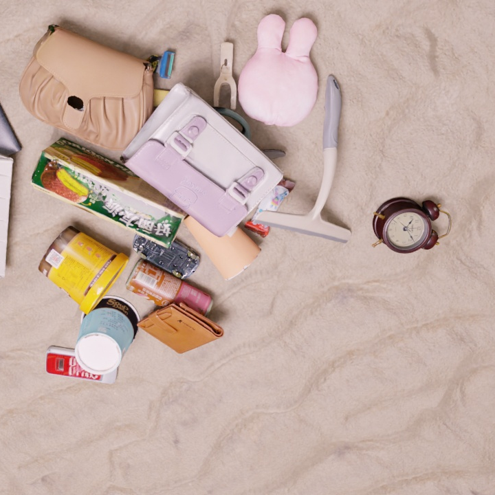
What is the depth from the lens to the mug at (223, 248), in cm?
103.4
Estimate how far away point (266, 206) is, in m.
1.02
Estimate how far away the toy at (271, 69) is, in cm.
94.4
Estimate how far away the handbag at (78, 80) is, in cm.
95.2
